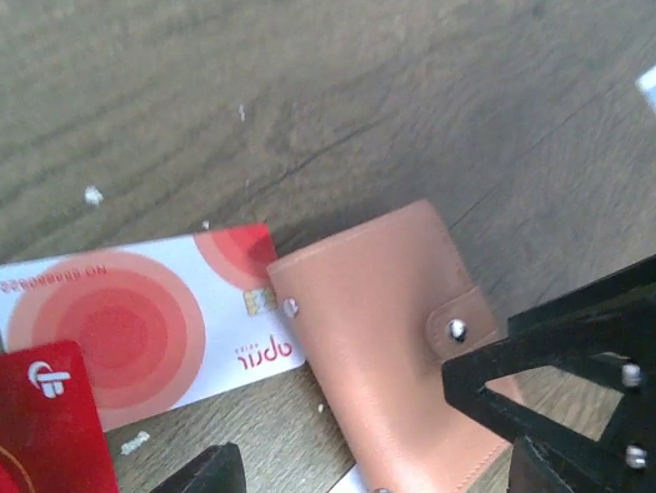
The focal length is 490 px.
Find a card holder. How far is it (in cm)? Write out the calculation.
Location: (382, 302)
Edges: (348, 230), (471, 486)
Size in pixels = √((471 − 348)² + (486 − 230)²) = 284 px
Actual size ≈ 10.4 cm
Distance from the camera = focal length × actual size / size in pixels = 490 × 10.4 / 284 = 17.9 cm
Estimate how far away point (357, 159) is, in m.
0.208
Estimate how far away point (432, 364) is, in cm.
18.2
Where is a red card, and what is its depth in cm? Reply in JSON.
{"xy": [43, 483], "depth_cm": 13.4}
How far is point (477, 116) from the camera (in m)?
0.250
